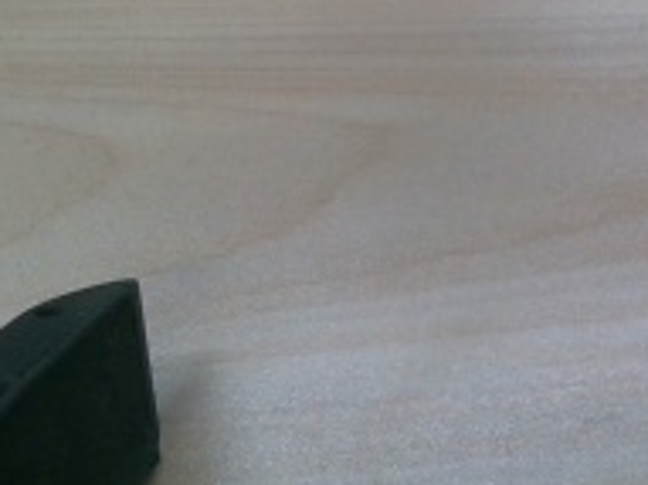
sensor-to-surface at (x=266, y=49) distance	13.2 centimeters
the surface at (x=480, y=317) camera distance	10.2 centimeters
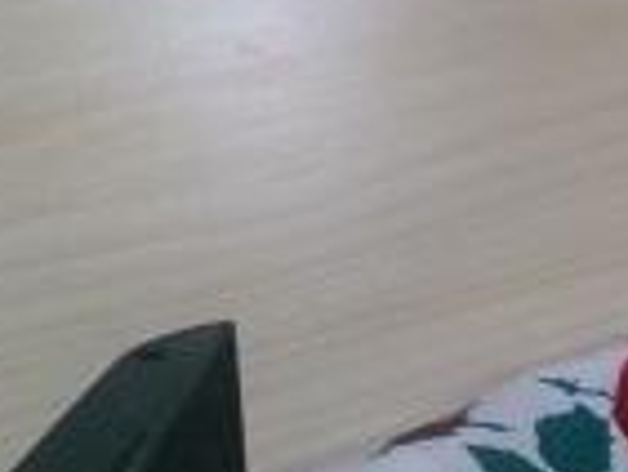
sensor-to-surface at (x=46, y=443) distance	8.3 centimeters
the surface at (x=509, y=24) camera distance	29.8 centimeters
